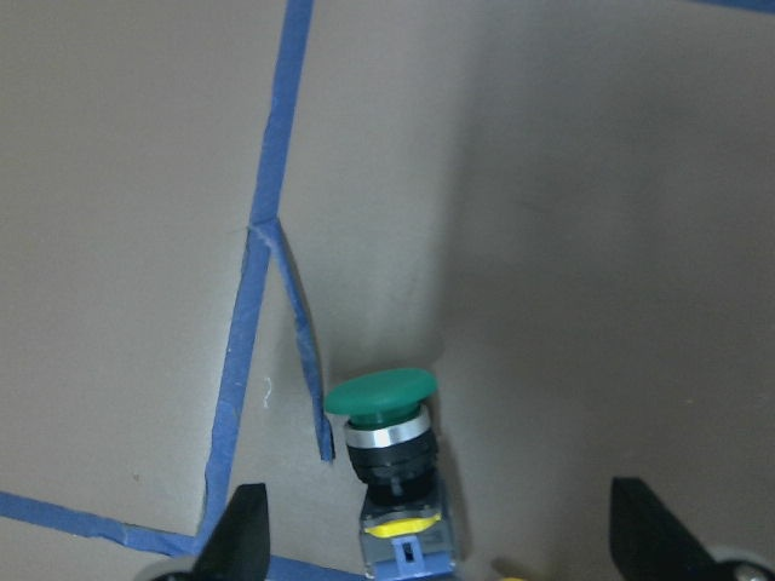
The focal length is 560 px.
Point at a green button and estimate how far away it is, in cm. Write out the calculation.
Position in the image: (383, 398)
Edges: (329, 411), (436, 386)
Size in the image = √((436 − 329)² + (411 − 386)²) = 110 px
Actual size ≈ 3.5 cm
Distance = focal length × actual size / size in the image = 560 × 3.5 / 110 = 17.8 cm
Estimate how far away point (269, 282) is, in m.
0.21
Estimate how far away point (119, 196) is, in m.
0.21
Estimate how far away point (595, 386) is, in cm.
20.4
